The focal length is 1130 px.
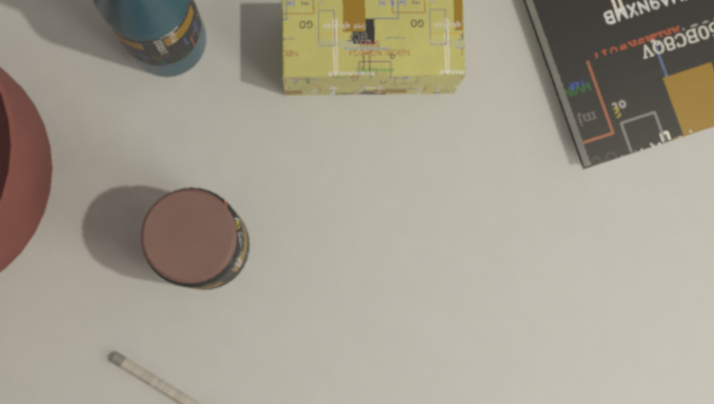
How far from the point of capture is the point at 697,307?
0.851 meters

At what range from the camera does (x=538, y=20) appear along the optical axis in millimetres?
852

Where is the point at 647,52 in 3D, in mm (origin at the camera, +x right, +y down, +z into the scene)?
(216, -112, 842)

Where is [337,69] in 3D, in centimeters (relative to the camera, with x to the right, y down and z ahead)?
(-1.4, -9.3, 78.9)

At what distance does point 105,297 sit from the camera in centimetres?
83.8

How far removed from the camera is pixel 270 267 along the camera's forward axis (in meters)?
0.844

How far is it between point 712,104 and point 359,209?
0.896ft

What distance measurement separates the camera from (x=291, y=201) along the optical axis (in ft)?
2.786

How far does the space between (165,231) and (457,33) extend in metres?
0.247

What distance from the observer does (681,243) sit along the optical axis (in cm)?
85.6

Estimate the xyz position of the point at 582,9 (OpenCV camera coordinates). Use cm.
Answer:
(16.9, -14.3, 84.4)

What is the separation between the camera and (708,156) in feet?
2.831

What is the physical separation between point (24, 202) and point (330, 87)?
0.762 feet

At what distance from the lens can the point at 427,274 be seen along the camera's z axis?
0.847m

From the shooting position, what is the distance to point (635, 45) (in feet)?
2.764

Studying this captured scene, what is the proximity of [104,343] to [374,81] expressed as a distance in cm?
27.8
